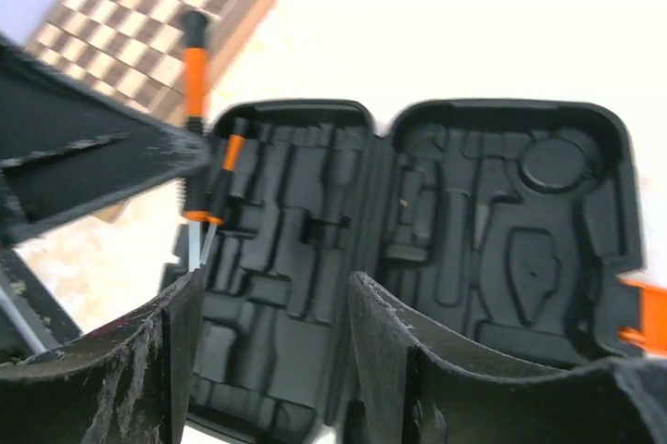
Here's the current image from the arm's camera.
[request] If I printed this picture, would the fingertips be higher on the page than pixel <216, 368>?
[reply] yep
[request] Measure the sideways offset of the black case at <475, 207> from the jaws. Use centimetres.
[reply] 13.0cm right
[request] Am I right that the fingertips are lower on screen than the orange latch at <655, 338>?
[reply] nope
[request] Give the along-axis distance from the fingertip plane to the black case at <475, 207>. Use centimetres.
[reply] 9.9cm
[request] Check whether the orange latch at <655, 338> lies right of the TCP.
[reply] yep
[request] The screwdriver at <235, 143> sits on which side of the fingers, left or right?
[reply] left
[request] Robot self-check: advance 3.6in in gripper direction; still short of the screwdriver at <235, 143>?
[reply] yep
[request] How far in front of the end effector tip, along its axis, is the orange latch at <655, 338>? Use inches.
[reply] 0.5in
